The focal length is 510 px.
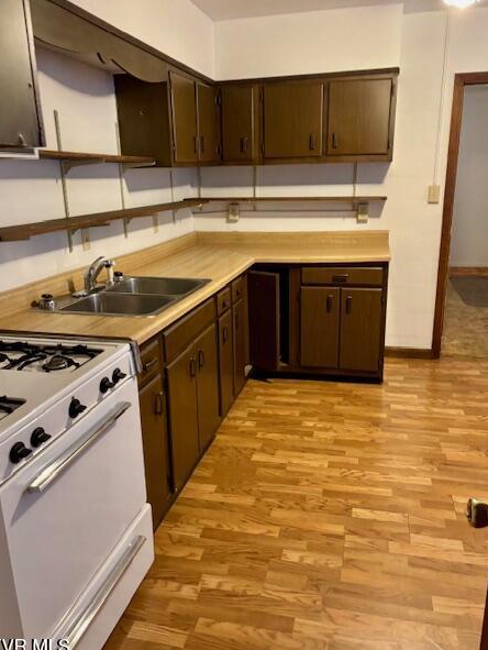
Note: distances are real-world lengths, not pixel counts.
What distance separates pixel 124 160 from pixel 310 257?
1452 millimetres

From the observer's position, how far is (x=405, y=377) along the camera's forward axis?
3722 mm

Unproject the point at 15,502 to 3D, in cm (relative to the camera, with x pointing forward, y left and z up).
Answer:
(117, 52, -41)

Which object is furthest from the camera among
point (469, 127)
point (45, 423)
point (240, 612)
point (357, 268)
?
point (469, 127)

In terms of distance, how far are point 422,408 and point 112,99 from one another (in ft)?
8.44

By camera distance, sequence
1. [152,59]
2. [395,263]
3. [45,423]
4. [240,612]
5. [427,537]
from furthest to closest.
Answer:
[395,263]
[152,59]
[427,537]
[240,612]
[45,423]

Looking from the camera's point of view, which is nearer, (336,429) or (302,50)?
(336,429)

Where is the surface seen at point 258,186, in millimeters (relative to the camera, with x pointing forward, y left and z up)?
(4020, -117, 1091)

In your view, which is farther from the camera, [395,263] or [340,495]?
[395,263]

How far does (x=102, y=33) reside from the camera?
2.19m

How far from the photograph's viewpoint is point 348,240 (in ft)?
12.9

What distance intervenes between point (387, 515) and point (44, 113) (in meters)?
2.29

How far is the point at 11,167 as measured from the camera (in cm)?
202

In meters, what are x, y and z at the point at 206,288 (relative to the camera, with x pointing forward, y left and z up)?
(2.55, 0.19, 0.18)

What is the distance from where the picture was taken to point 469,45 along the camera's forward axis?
138 inches

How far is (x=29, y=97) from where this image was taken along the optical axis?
4.94ft

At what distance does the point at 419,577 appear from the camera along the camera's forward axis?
189 centimetres

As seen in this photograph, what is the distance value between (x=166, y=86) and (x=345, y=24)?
153 centimetres

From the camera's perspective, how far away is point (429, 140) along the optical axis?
12.2 ft

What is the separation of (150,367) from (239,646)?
3.25ft

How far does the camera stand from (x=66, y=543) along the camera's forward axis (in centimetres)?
137

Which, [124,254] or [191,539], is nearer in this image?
[191,539]

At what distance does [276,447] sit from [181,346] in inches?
36.1
